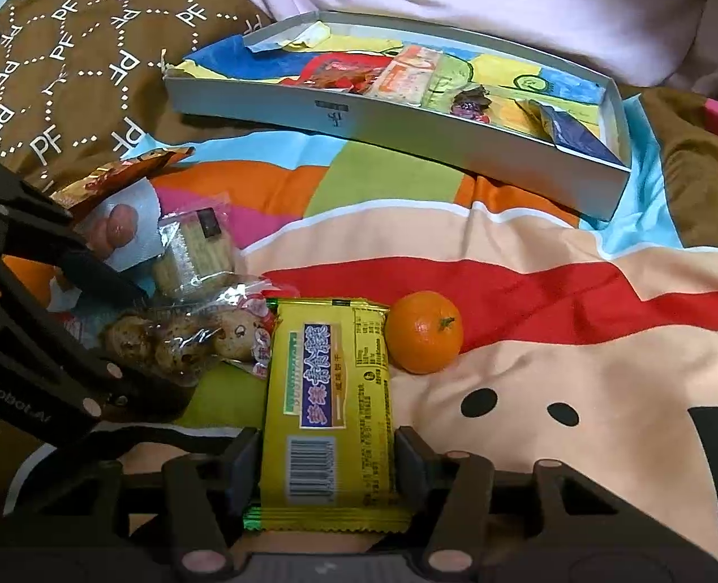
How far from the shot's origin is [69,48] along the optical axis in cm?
29.5

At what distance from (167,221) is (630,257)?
0.838 feet

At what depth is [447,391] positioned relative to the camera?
0.538 ft

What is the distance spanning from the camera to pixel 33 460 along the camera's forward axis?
0.118 meters

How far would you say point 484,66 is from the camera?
0.376 metres

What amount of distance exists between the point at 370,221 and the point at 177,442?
14.8cm

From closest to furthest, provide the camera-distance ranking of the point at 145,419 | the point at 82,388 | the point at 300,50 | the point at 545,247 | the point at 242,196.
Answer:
the point at 82,388
the point at 145,419
the point at 545,247
the point at 242,196
the point at 300,50

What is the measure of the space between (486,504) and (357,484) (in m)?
0.062

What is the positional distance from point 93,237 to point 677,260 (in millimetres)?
327

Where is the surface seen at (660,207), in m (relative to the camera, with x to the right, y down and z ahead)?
(0.195, -0.060, 0.216)

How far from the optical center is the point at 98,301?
19.2 centimetres

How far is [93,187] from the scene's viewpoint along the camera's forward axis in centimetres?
23.6

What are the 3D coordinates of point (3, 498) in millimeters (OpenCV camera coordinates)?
(-137, 76, 103)

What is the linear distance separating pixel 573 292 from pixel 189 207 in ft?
0.698

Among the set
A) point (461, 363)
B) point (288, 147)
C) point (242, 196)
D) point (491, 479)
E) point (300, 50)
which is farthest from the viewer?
point (300, 50)

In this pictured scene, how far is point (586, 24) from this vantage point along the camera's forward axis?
1.133 ft

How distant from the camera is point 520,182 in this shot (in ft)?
0.752

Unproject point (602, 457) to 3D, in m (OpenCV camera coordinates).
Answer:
(0.088, 0.056, 0.123)

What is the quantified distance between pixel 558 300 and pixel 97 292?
0.742 feet

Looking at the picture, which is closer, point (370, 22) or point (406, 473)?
point (406, 473)

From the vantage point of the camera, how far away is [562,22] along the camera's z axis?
35.1 centimetres

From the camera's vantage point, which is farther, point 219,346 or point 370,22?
point 370,22

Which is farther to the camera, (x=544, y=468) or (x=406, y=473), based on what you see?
(x=406, y=473)
